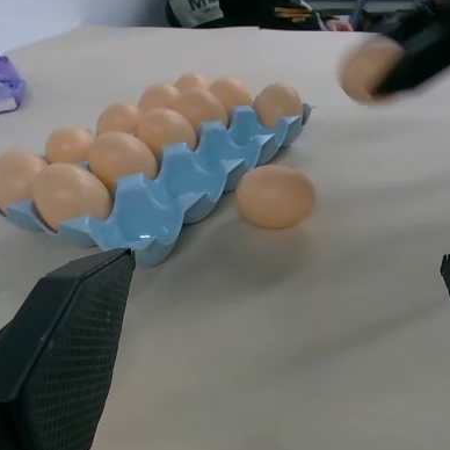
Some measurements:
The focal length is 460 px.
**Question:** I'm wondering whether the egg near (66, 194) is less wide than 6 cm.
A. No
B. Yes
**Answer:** B. Yes

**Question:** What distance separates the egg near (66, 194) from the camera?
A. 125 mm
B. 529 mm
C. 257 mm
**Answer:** C. 257 mm

